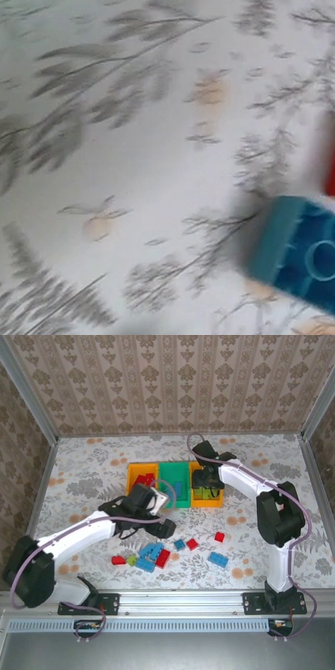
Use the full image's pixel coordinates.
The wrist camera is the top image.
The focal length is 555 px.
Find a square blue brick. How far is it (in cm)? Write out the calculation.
Position in the image: (314, 257)
Endpoints: (294, 298), (334, 213)
Size in pixels = √((334 - 294)² + (298 - 213)²) = 94 px
True size ≈ 3.1 cm
Depth = focal length · true size / size in pixels = 555 · 3.1 / 94 = 18.3 cm
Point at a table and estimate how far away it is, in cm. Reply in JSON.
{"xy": [88, 90], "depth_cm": 19.6}
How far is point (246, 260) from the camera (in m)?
0.20
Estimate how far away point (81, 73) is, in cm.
19.6
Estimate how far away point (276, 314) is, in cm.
20.1
